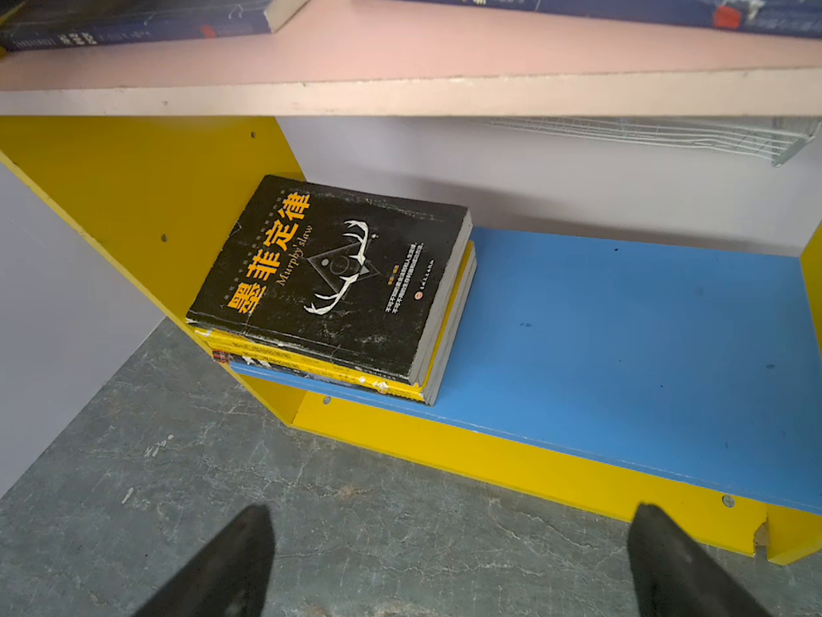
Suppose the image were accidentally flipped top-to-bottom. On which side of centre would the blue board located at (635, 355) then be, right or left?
right
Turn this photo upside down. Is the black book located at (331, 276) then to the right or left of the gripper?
right
